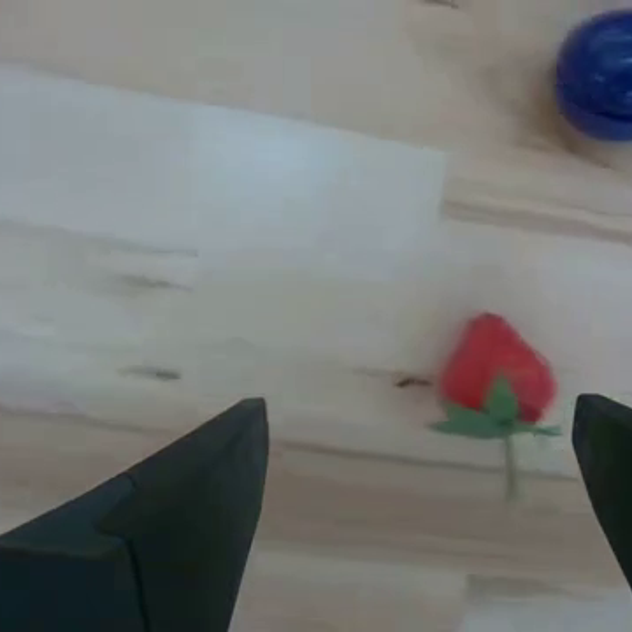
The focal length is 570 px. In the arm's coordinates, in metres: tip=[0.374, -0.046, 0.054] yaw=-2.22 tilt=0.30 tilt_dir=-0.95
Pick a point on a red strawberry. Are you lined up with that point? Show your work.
Red strawberry: pixel (495, 373)
Where the gripper would land: (384, 364)
Gap right in the image: about 0.027 m
Gap up in the image: about 0.001 m
Image right, in the arm's axes = (cos(yaw), sin(yaw)) = (cos(-2.22), sin(-2.22)) = (-0.605, -0.797)
Image up, in the arm's axes = (-sin(yaw), cos(yaw)) = (0.797, -0.605)
Move = gap right * image right + gap up * image up = 0.027 * (-0.605, -0.797) + 0.001 * (0.797, -0.605) = (-0.016, -0.022) m
Goal = tip + move = (0.374, -0.046) + (-0.016, -0.022) = (0.358, -0.068) m
Distance to move = sqrt((-0.016)^2 + (-0.022)^2) = 0.027 m
Lined up (within 0.02 m)? 0.027 >= 0.02, so no
